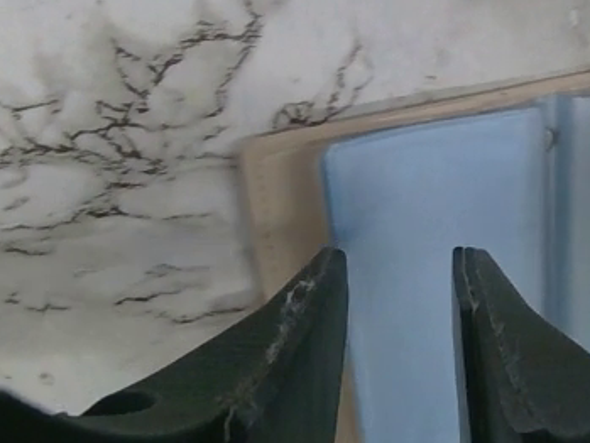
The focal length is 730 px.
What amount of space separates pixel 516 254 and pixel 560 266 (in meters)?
0.016

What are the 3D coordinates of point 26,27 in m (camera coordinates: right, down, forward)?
(-0.051, -0.038, 0.153)

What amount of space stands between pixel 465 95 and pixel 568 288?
0.064m

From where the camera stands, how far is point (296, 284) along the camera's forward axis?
123mm

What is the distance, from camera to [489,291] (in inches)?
4.36

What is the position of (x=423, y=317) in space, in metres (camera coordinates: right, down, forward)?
(0.033, 0.024, 0.185)

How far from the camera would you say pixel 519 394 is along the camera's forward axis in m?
0.073

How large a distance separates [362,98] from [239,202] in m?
0.038

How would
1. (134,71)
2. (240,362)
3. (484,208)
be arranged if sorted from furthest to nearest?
1. (484,208)
2. (134,71)
3. (240,362)

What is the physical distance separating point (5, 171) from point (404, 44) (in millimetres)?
90

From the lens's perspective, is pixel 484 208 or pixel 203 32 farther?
pixel 484 208

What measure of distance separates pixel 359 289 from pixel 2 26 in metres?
0.093

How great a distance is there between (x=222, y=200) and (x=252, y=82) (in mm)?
28

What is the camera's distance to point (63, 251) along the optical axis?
17.1cm

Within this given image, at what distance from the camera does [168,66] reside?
0.529 feet

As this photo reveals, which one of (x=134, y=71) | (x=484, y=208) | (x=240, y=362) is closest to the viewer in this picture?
(x=240, y=362)

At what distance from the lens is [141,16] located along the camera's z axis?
15.6 cm

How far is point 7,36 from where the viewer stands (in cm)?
15.3

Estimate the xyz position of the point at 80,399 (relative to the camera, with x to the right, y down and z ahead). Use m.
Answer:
(-0.048, 0.041, 0.185)

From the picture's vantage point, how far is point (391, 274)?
179 mm

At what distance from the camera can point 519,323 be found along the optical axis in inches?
3.84

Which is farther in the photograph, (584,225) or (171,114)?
(584,225)
